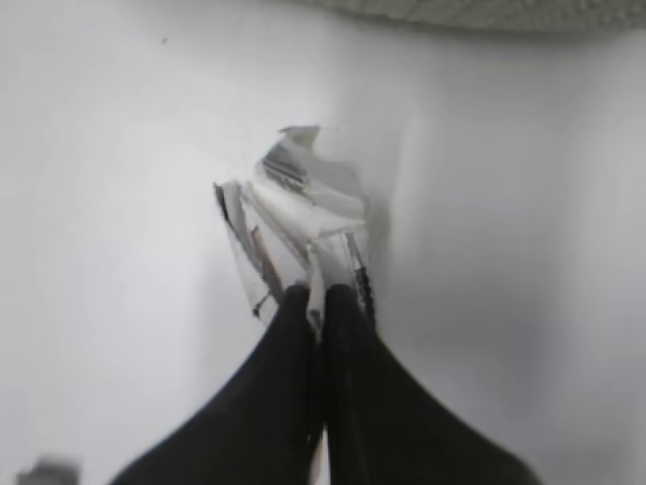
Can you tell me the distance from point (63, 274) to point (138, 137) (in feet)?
0.148

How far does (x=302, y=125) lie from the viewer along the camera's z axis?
0.449 ft

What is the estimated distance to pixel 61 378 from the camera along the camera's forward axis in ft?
0.482

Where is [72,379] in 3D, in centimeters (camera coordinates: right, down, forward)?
(-7.5, 4.6, 14.7)

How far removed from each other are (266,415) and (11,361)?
11.4cm

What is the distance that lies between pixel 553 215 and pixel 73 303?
0.460 ft

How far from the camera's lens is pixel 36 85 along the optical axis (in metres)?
0.133

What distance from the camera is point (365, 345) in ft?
0.297

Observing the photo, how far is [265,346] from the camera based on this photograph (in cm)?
9.0

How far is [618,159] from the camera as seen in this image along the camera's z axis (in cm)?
14.0

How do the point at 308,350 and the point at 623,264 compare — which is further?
the point at 623,264

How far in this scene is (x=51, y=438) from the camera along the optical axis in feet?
0.492

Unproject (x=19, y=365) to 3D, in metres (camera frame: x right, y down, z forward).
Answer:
(-0.089, 0.041, 0.146)

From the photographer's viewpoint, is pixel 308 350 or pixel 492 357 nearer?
pixel 308 350

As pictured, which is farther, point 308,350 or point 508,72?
point 508,72

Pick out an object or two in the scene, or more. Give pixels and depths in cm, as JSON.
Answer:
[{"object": "paper", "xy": [302, 203], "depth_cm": 13.4}]

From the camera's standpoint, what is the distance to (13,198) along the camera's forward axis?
0.453ft

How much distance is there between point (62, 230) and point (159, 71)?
0.052 m
